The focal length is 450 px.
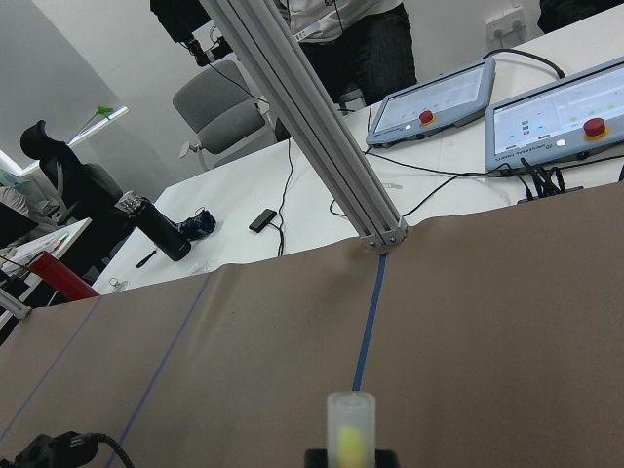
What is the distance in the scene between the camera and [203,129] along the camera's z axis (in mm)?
2661

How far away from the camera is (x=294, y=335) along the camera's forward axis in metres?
0.644

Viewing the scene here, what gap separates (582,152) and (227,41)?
0.563 metres

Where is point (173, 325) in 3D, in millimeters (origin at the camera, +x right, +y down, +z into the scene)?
(-261, 175, 846)

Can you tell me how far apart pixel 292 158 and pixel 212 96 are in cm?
145.3

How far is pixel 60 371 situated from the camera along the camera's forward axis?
962mm

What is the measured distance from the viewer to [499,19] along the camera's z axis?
2161 mm

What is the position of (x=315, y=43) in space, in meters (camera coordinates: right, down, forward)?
(0.011, -0.663, 1.576)

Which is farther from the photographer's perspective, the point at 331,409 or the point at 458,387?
the point at 458,387

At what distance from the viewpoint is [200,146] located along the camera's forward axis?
2.707 meters

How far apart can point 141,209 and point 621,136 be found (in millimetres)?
1055

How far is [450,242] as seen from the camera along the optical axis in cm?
60.5

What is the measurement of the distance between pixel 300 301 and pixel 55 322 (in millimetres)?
830

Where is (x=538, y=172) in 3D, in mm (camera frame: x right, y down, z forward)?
(336, -89, 667)

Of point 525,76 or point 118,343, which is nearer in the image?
point 118,343

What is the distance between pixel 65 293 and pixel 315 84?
1092mm

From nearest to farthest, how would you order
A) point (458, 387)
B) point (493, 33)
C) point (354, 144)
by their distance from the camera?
point (458, 387)
point (354, 144)
point (493, 33)

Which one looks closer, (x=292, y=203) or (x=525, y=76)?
(x=525, y=76)

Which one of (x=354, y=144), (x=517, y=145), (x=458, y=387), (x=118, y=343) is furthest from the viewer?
(x=118, y=343)

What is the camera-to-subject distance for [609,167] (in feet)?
2.217

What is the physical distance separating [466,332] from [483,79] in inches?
28.38

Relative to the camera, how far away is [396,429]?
46.3 cm

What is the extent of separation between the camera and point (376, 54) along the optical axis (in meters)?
1.396
